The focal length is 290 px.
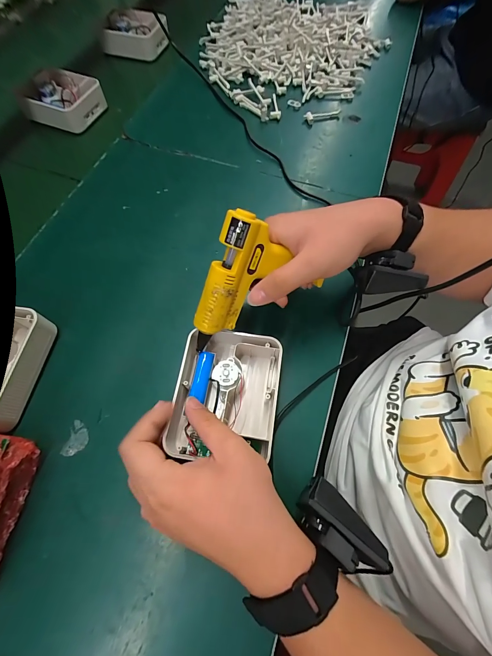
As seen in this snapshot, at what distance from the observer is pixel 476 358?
10.90 inches

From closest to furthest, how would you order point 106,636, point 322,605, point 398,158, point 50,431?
point 322,605
point 106,636
point 50,431
point 398,158

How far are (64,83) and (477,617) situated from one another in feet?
2.883

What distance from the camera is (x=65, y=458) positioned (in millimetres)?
294

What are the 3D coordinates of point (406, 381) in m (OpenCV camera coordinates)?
(0.194, 0.064, 0.353)

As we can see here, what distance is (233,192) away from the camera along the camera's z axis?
0.451 metres

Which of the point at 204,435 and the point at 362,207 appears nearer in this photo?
the point at 204,435

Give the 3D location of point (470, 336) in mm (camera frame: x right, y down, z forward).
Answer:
(230, 8, 300)

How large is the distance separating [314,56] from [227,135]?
10.77 inches

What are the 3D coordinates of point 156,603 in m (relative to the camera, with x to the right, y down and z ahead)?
(-0.076, 0.235, 0.249)

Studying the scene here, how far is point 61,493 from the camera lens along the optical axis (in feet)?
0.929

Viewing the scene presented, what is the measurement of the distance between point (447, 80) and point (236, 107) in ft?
2.365

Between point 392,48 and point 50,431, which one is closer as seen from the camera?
point 50,431

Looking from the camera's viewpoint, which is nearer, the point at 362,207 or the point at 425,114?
the point at 362,207

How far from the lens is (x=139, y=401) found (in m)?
0.322

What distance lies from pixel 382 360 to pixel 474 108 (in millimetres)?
937

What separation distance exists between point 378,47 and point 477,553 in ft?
2.845

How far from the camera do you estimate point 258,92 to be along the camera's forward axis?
532 millimetres

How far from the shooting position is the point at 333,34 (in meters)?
0.611

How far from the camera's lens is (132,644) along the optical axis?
0.776ft

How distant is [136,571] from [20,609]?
99mm

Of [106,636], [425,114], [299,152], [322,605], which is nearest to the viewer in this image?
[322,605]

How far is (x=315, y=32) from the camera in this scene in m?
0.600
